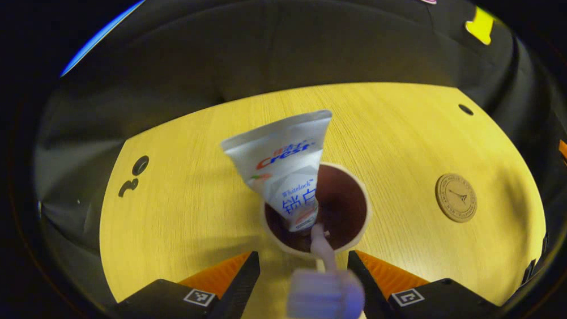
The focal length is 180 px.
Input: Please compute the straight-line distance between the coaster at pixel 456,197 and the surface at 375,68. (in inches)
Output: Going straight from the coaster at pixel 456,197 to the surface at 375,68 covers 13.2 in.
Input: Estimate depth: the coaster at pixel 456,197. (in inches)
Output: Relative to the camera, the coaster at pixel 456,197 sits at a depth of 6.8 in.
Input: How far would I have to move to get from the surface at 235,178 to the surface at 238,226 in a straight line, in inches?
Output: Straight-line distance, the surface at 235,178 to the surface at 238,226: 3.1 in.
